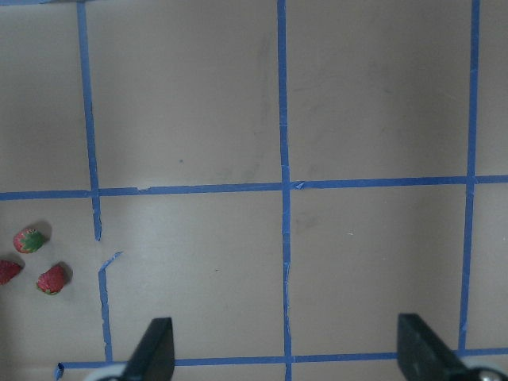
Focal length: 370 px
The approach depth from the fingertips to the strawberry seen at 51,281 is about 29 cm.
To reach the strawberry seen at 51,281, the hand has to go left.
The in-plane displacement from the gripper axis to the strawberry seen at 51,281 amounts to 27 cm to the left and 8 cm down.
